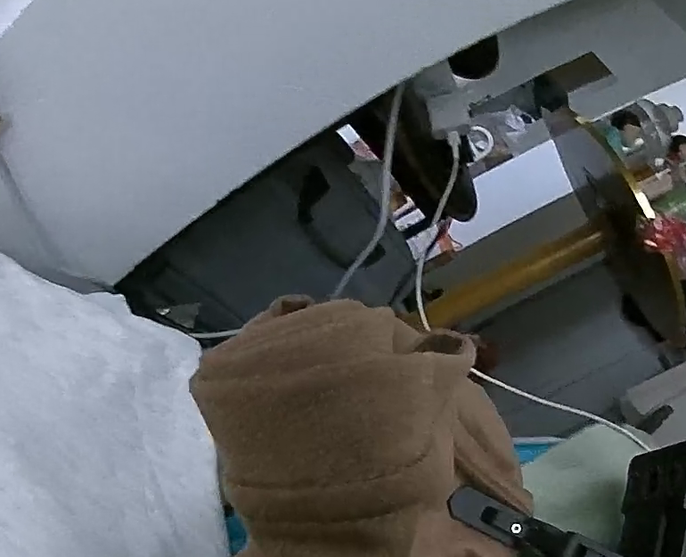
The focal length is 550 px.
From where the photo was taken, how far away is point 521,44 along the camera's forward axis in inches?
124.95

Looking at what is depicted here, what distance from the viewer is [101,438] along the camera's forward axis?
33.6 cm

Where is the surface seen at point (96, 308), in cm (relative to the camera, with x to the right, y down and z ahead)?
(-18.7, 1.6, 38.6)

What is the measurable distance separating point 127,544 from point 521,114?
214.0 centimetres

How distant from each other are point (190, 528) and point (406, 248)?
55.3 cm

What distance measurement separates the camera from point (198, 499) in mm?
377

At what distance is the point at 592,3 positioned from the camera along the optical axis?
117.72 inches

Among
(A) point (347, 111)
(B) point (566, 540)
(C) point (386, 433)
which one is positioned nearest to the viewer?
(C) point (386, 433)

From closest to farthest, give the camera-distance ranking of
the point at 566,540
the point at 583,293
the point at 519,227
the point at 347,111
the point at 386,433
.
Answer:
the point at 386,433 → the point at 566,540 → the point at 347,111 → the point at 519,227 → the point at 583,293

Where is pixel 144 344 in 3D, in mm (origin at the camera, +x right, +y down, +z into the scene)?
(-157, 47, 409)

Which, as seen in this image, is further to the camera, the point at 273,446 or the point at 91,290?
the point at 91,290

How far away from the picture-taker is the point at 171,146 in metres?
0.348

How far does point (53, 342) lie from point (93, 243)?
0.282 feet

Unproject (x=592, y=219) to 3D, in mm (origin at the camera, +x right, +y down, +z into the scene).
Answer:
(592, -165, 1221)

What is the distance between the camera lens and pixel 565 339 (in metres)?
2.589

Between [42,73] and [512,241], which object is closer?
[42,73]

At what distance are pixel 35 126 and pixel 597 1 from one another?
145.57 inches

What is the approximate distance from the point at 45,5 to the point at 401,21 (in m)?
0.209

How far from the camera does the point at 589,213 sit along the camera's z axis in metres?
1.241

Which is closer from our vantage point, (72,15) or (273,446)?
(273,446)

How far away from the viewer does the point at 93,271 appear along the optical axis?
411mm

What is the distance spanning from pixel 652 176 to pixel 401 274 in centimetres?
50.9

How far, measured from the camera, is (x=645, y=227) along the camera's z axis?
2.651 feet
